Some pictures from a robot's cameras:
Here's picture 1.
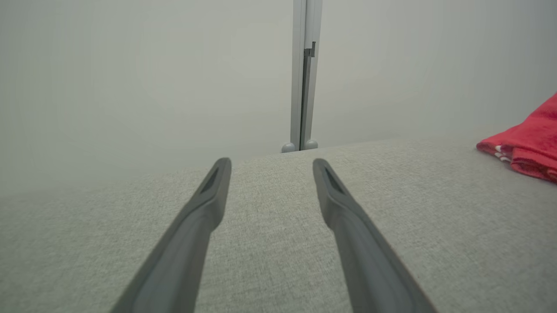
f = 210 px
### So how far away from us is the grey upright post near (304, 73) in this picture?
Approximately 22.0 inches

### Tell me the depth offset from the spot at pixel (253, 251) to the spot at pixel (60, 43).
Approximately 9.5 inches

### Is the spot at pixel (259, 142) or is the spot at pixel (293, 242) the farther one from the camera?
The spot at pixel (259, 142)

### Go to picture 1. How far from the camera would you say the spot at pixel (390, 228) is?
Approximately 6.5 inches

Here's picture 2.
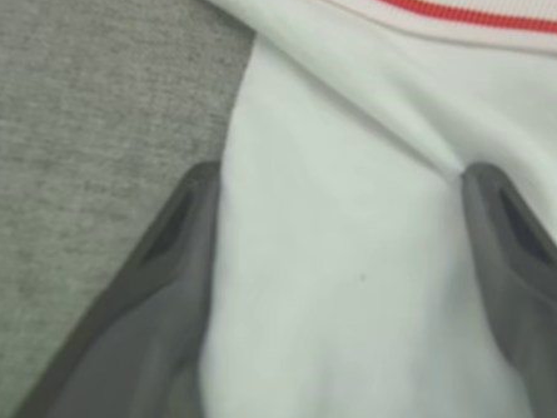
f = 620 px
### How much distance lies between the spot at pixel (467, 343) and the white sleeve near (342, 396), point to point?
Approximately 0.8 inches

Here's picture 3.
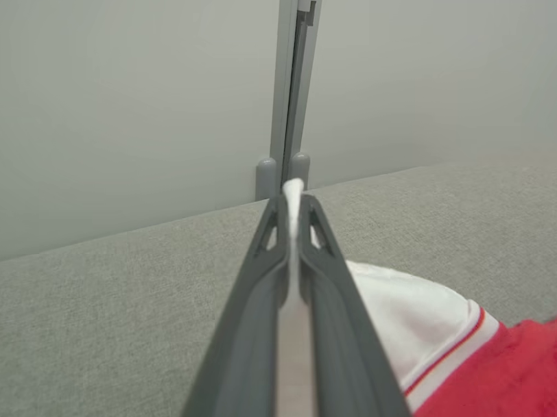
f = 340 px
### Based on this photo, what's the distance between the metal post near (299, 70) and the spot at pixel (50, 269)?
Approximately 17.1 inches

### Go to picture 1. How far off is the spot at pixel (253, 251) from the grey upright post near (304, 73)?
Approximately 19.7 inches

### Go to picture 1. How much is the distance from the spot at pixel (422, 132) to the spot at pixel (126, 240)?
Approximately 33.0 inches

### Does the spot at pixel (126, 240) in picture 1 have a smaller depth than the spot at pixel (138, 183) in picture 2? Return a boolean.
False

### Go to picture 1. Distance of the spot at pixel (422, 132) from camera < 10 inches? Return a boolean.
False

